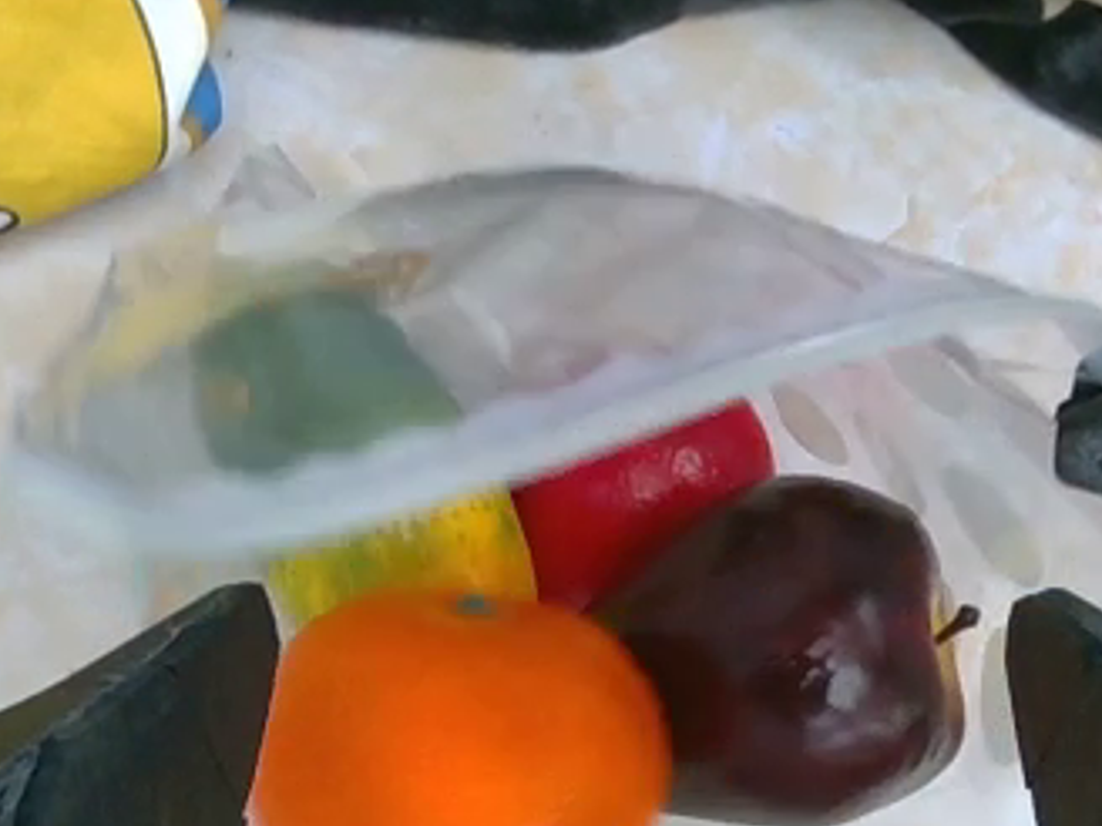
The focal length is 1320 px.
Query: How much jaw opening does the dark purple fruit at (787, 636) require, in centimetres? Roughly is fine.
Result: 6
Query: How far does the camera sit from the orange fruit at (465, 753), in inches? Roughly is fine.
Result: 9
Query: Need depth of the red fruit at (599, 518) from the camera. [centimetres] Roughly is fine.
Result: 29
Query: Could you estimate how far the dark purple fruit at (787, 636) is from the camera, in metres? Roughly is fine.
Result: 0.24
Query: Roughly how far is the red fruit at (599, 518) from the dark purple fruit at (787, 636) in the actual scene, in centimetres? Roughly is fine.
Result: 6
